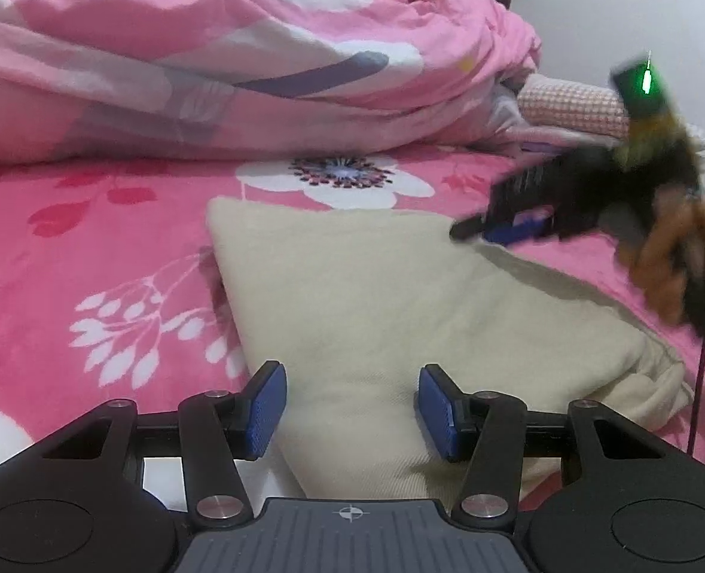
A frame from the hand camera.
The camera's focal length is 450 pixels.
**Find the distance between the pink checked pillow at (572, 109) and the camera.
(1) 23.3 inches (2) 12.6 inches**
(1)

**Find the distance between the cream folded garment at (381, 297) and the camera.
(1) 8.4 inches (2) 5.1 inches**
(1)

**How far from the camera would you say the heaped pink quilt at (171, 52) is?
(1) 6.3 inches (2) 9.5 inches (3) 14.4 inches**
(3)

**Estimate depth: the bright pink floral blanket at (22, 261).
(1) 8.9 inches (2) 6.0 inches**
(1)

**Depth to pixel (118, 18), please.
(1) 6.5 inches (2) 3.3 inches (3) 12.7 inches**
(3)

